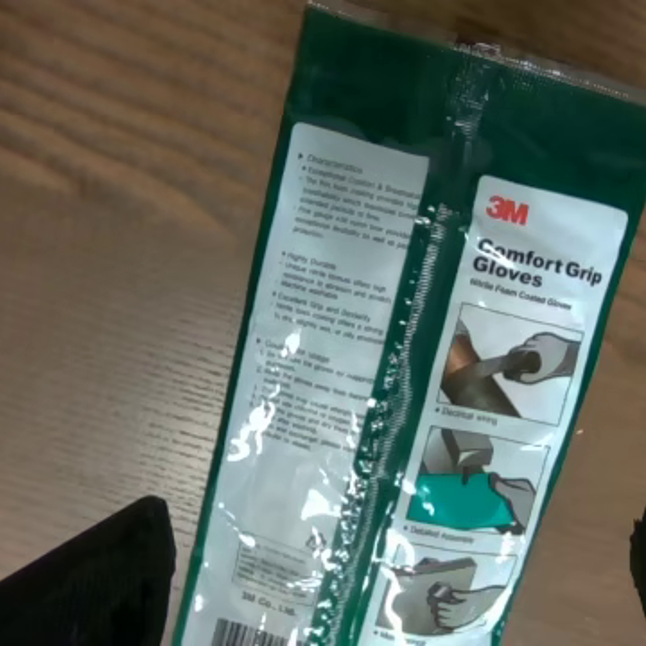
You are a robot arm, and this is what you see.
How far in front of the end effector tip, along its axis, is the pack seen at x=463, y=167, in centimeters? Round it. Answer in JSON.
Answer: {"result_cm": 14}
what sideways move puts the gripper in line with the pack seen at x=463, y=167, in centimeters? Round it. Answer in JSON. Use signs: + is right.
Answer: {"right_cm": 2}
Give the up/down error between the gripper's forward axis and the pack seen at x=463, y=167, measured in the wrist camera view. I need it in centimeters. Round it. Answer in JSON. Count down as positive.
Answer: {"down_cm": -3}
